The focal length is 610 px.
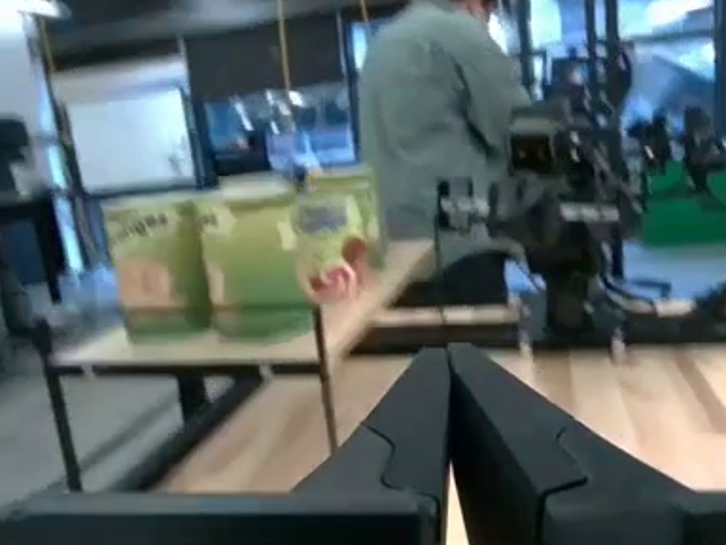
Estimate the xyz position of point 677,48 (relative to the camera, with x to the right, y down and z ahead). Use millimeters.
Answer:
(2001, -1426, 3778)

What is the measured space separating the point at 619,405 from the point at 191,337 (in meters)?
0.400

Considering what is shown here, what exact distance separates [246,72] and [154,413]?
2.472 m

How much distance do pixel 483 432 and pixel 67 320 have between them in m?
4.099

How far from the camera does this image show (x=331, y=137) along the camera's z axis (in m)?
4.203

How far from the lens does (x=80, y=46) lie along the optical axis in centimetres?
432.1

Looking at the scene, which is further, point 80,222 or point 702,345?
point 80,222

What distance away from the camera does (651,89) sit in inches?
151.69

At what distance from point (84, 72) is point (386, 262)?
175.00 inches

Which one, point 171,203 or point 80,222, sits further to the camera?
point 80,222

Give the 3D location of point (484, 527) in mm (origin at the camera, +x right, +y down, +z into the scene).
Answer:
(16, 33, 78)

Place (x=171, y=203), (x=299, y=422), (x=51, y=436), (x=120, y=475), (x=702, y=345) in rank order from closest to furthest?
(x=171, y=203)
(x=120, y=475)
(x=299, y=422)
(x=702, y=345)
(x=51, y=436)

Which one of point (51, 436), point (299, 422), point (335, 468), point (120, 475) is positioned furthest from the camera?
point (51, 436)

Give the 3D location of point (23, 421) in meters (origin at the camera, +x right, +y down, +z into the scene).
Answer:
(-1.553, 0.679, 2.854)

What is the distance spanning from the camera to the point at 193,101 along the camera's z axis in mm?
4284

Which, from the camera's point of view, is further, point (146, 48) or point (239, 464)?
point (146, 48)

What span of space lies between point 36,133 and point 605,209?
14.981 feet

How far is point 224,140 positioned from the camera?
4.239 m

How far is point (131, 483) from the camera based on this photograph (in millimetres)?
515

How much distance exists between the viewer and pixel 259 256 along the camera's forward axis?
0.397 meters

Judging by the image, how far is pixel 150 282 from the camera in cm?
41.9

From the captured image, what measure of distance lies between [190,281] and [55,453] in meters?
2.454

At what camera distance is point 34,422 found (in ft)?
9.240
